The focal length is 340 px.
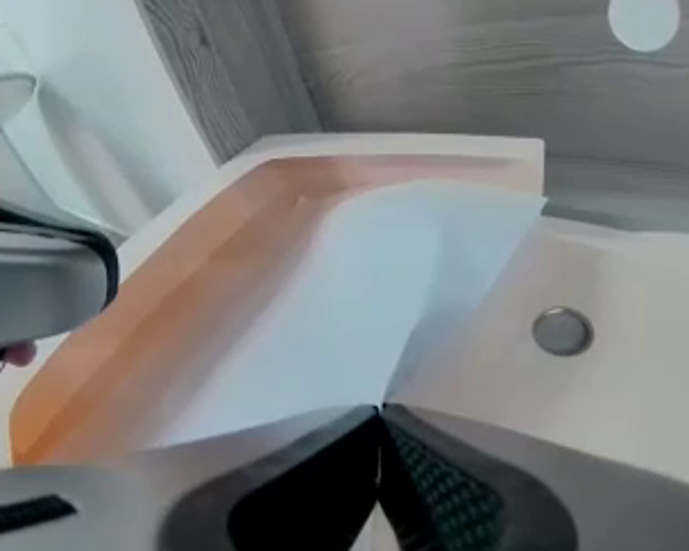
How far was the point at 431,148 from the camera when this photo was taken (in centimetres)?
19.5

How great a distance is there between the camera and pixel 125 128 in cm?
65.9

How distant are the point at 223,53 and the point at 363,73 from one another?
0.128 metres

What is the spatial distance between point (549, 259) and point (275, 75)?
291 mm

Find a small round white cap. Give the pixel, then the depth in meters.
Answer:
[642, 17], 0.136 meters

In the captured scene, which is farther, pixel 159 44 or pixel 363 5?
pixel 363 5

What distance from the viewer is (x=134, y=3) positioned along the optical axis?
0.626 feet

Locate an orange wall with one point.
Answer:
(152,280)

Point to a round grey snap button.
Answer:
(560, 334)

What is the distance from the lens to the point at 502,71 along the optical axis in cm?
22.0

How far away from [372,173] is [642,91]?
208 mm

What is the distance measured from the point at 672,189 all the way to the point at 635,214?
0.160 feet

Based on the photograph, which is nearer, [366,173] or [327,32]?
[366,173]

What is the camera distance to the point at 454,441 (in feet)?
0.280

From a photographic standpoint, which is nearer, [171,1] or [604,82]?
[604,82]

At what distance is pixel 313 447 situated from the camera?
83 mm

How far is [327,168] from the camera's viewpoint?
0.239m

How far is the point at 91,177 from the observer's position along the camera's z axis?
3.466 feet

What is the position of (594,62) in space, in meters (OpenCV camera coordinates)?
(0.174, -0.149, 0.176)

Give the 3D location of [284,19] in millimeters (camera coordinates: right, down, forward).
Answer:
(-65, -248, 284)
